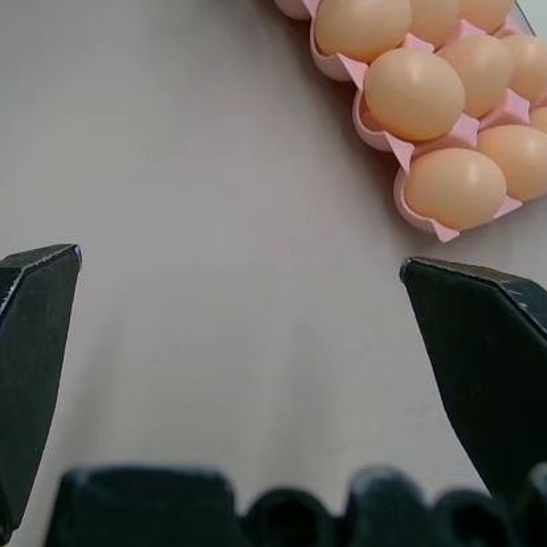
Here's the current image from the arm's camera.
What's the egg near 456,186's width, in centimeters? 4 cm
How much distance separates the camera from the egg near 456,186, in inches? 9 in
